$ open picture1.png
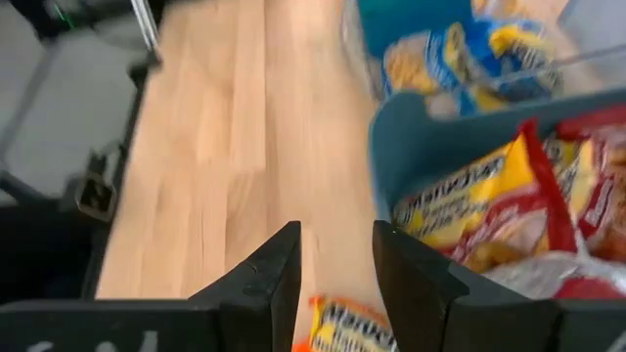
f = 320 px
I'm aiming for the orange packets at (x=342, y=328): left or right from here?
Right

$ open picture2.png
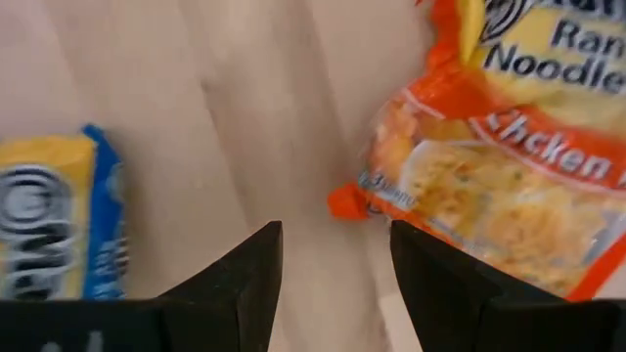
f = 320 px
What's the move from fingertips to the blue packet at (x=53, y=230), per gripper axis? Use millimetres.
92 millimeters to the left, 5 millimeters up, 8 millimeters back

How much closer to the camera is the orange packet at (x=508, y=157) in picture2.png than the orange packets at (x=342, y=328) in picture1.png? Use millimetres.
123 millimeters

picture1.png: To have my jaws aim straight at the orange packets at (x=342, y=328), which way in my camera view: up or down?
Down

